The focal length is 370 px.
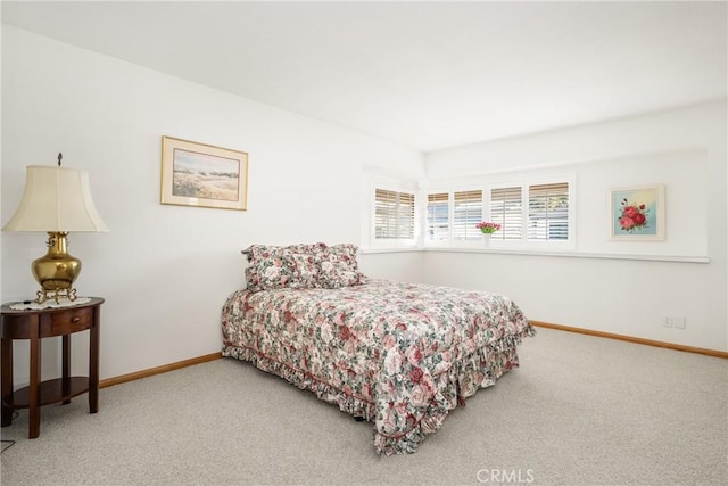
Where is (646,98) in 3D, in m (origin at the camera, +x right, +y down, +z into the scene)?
(2.64, -1.35, 3.45)

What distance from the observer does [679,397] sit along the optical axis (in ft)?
8.41

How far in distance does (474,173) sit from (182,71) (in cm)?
380

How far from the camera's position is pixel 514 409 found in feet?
7.84

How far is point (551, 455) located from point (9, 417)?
2.99 m

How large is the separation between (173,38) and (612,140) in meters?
4.33

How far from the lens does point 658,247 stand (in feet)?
12.9

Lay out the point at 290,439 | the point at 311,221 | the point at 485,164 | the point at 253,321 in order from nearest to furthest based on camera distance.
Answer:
the point at 290,439 → the point at 253,321 → the point at 311,221 → the point at 485,164

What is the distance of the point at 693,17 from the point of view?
2.21 meters

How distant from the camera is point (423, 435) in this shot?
6.63 ft

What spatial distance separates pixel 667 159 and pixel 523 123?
1487 mm

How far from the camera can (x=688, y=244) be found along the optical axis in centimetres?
375

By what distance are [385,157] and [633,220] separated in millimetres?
2991

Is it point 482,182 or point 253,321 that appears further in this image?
point 482,182

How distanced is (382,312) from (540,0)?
78.5 inches

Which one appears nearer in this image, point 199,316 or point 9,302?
point 9,302

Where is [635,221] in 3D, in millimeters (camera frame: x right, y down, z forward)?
(2975, -237, 4051)

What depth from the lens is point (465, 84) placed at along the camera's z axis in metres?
3.19

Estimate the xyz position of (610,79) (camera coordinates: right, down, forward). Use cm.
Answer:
(203, -135, 304)

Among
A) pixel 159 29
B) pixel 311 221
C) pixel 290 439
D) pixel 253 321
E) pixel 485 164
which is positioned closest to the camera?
pixel 290 439

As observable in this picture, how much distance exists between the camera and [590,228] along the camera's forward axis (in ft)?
14.4

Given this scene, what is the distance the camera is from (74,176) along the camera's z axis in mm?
2193

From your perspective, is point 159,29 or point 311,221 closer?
point 159,29
